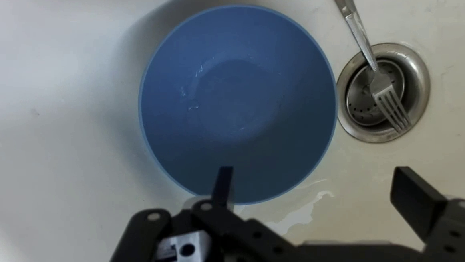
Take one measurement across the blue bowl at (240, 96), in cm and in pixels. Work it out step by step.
True size ≈ 17.1 cm
Edge pixels: (139, 105), (336, 105)
Size in the image = 336 − 139 = 197 px
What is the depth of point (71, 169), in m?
0.328
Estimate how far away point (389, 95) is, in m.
0.339
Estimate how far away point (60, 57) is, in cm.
29.8
